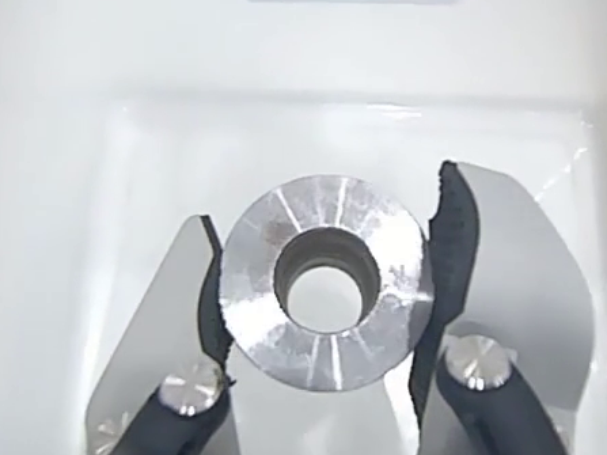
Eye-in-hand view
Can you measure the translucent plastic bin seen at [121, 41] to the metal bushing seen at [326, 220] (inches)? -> about 5 inches
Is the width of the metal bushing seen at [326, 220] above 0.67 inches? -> yes
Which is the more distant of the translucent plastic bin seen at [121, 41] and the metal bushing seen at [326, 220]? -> the translucent plastic bin
